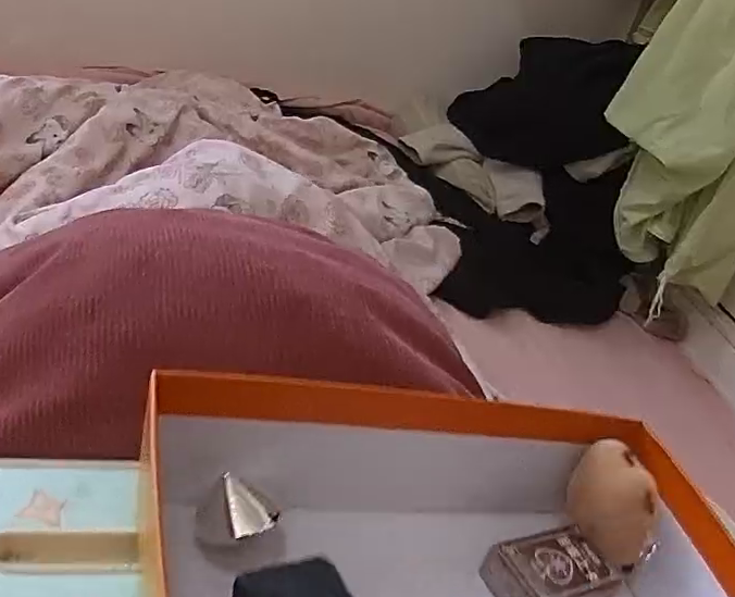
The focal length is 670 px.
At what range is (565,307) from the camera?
3.254ft

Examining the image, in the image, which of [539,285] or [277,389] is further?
[539,285]

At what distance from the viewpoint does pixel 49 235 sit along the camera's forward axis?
1.289 feet

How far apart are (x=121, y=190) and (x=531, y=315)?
0.61 m

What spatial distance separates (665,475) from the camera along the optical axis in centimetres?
29.0

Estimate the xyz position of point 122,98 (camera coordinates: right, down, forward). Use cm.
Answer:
(-34.4, -30.5, 90.7)

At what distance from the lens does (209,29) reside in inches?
47.82

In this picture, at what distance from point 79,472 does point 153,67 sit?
113.9cm

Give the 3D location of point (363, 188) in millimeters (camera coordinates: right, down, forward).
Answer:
(-5, -158, 960)

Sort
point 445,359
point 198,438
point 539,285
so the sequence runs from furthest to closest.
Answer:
point 539,285 > point 445,359 > point 198,438

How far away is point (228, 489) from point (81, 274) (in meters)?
0.16

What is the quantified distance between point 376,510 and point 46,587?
0.474ft

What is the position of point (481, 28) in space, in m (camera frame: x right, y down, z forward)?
(0.234, -0.573, 1.321)

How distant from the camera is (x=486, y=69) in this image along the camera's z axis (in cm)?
136.5

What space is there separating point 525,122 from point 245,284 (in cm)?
104.2

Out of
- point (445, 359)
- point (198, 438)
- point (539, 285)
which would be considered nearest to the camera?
point (198, 438)

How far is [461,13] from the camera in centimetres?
129.7

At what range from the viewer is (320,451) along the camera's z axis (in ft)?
0.86

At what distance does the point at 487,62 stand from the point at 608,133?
0.33m

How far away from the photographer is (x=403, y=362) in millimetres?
356

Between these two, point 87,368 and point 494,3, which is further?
point 494,3

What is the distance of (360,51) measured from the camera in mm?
1300

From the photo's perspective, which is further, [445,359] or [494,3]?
[494,3]
